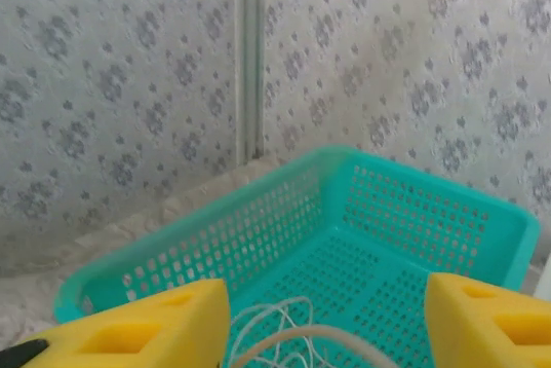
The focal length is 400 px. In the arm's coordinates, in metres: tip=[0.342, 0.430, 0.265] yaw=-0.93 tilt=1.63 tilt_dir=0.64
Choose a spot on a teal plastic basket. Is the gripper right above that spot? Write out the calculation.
Teal plastic basket: pixel (347, 229)
Going straight down, the gripper lands: below the picture
Error right in the picture ≈ 0.043 m
Error up in the picture ≈ 0.364 m
Picture right, in the arm's axes = (cos(yaw), sin(yaw)) = (cos(-0.93), sin(-0.93)) = (0.598, -0.802)
Picture up, in the arm's axes = (-sin(yaw), cos(yaw)) = (0.802, 0.598)
Move = error right × picture right + error up × picture up = 0.043 × (0.598, -0.802) + 0.364 × (0.802, 0.598) = (0.318, 0.183) m
New position = tip + move = (0.342, 0.430) + (0.318, 0.183) = (0.660, 0.613) m
Distance to move = √(0.318² + 0.183²) = 0.367 m
Lined up (within 0.02 m)? 0.367 ≥ 0.02, so no
